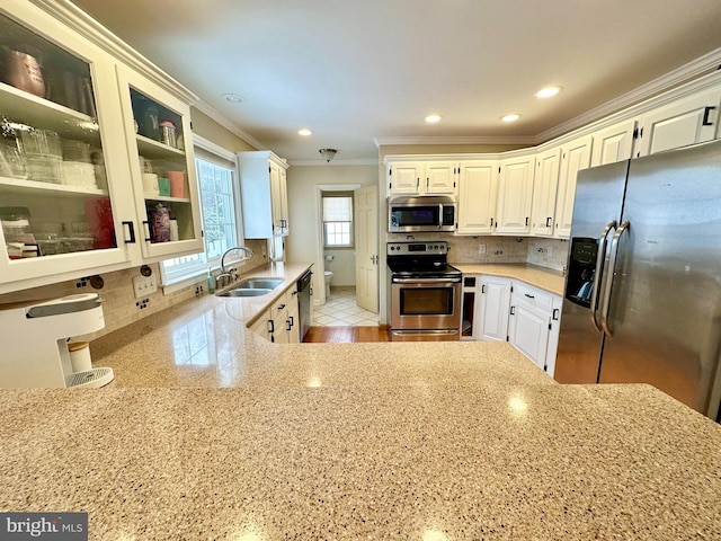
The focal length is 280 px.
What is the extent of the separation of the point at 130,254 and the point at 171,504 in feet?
3.84

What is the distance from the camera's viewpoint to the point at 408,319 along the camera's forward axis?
10.1ft

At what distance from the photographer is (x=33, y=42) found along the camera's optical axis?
3.00 ft

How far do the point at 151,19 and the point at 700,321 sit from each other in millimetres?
2894

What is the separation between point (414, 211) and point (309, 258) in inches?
88.4

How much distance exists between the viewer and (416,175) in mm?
3193

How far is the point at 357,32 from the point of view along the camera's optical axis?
1.45 metres

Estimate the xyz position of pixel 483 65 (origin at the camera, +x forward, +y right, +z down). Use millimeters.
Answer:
(1791, 797, -1321)

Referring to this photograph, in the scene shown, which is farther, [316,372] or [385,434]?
[316,372]

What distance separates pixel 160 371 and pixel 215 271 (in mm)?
1552

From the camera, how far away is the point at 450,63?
176 centimetres

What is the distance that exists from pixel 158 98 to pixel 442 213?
8.71 feet

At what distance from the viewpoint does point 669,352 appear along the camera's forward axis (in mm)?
1312

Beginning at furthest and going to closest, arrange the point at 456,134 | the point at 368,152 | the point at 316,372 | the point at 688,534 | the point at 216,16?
1. the point at 368,152
2. the point at 456,134
3. the point at 216,16
4. the point at 316,372
5. the point at 688,534

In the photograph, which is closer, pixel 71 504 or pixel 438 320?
pixel 71 504

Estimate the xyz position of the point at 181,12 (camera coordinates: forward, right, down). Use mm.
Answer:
(1316, -848, -1222)

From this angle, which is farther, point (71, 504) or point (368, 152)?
point (368, 152)

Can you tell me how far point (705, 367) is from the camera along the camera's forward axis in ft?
3.93

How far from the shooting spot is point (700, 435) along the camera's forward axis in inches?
20.6

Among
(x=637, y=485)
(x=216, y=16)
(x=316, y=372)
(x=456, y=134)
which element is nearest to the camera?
(x=637, y=485)

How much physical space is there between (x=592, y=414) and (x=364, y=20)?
5.86 ft

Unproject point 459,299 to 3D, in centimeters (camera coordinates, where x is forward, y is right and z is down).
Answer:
(302, 107, 31)

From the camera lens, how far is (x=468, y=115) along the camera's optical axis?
2652 mm
